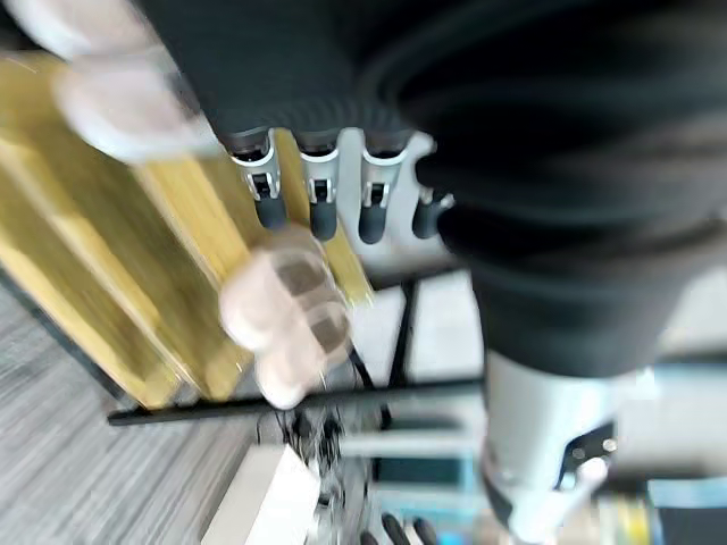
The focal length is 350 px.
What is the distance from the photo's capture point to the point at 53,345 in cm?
61.6

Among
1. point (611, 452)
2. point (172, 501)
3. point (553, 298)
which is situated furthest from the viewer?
point (172, 501)

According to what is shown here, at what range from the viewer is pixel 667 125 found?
86 mm

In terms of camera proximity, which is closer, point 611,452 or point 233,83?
point 233,83

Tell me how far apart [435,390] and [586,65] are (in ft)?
1.209

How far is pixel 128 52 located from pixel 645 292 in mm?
447

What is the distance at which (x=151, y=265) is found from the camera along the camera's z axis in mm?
510

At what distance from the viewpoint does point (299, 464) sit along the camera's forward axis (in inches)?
35.77

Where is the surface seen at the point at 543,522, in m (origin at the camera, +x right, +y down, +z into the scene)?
(0.134, 0.179, 0.275)

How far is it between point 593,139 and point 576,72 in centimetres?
1.9

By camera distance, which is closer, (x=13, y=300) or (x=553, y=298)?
(x=553, y=298)

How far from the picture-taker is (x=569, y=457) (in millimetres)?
208

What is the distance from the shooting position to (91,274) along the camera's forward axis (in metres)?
0.590

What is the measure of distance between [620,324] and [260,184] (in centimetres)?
14.5

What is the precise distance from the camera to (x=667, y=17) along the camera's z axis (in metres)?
0.072

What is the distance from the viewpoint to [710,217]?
11.3 centimetres

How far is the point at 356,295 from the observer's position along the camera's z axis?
63.0cm

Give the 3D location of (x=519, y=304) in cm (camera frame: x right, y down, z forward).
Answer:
(5.8, 0.4, 13.8)

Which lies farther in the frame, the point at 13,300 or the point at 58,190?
the point at 13,300

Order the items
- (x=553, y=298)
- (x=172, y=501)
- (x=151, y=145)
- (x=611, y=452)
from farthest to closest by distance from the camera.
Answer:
(x=172, y=501) > (x=151, y=145) > (x=611, y=452) > (x=553, y=298)

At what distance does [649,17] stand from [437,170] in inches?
2.42

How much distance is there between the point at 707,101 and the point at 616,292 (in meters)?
0.057

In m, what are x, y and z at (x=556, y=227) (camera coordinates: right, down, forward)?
(0.059, -0.022, 0.114)
